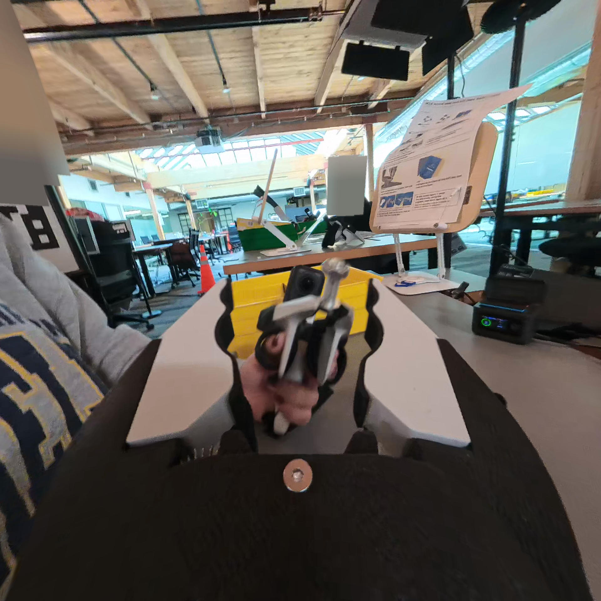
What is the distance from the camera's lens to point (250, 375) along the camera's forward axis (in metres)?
0.26

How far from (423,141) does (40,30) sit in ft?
14.18

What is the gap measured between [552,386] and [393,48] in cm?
98.6

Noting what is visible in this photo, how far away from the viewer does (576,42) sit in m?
2.92

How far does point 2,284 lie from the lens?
0.728 ft

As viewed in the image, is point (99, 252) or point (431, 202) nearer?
point (431, 202)

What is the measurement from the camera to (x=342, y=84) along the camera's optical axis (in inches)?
191.25

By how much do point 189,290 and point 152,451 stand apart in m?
4.56

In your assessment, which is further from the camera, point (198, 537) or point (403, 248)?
point (403, 248)

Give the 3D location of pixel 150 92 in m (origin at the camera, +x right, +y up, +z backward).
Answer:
(-2.592, 3.579, -4.345)

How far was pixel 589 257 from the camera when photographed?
1.81m

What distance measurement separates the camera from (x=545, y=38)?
3209mm

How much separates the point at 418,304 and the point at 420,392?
22.43 inches

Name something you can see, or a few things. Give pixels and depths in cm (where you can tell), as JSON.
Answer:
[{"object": "printed sheet", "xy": [432, 172], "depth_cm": 63.9}, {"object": "table", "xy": [487, 374]}]

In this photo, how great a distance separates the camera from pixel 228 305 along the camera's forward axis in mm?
113

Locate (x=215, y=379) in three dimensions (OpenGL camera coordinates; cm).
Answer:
(-2.5, -2.3, -7.5)

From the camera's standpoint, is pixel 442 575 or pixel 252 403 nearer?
pixel 442 575

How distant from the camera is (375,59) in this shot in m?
0.77
